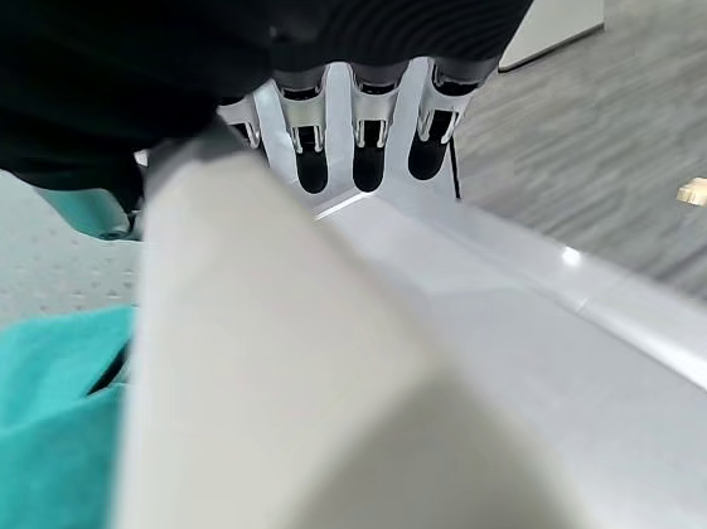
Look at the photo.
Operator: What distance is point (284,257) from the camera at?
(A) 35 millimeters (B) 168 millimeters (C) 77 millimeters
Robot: C
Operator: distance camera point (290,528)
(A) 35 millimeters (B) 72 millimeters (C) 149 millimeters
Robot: B
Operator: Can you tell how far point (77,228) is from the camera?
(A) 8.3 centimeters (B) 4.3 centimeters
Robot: A
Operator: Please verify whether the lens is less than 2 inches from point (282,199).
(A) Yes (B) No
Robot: B
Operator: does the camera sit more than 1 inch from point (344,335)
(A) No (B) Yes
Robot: B
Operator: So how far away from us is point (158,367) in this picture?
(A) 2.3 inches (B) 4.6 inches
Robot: A
